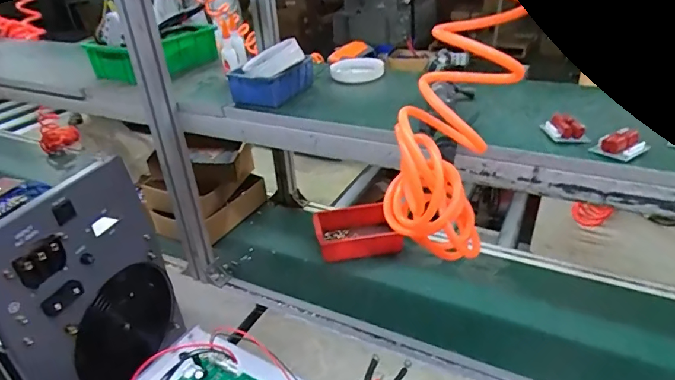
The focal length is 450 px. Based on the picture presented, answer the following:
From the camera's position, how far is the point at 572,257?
952 millimetres

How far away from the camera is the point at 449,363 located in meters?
0.772

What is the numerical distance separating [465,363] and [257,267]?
473 mm

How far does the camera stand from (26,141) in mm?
1545

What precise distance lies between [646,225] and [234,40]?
0.956m

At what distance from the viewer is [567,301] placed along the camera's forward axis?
84.4cm

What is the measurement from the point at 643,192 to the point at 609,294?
370mm

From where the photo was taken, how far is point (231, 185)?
1080 mm

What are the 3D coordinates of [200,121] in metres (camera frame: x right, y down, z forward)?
(-0.239, -0.119, 0.789)

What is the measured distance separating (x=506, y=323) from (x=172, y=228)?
2.496ft

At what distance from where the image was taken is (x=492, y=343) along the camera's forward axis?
31.87 inches

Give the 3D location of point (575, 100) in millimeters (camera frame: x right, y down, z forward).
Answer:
(378, -143, 721)

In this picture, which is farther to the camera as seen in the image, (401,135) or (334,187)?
(334,187)

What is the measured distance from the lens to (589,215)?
1.028 meters

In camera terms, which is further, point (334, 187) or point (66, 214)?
point (334, 187)

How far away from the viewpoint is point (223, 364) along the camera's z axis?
1.503ft

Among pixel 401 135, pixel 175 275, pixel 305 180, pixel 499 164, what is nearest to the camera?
pixel 401 135

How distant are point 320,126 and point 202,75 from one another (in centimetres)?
32.7

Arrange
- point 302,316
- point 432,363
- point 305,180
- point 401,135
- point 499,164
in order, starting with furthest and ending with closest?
point 305,180 > point 302,316 > point 432,363 > point 499,164 > point 401,135

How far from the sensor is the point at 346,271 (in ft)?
3.153

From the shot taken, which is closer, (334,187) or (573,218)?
(573,218)

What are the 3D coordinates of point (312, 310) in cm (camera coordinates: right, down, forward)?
(-4.8, 23.5, 88.9)

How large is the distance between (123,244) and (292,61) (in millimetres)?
384
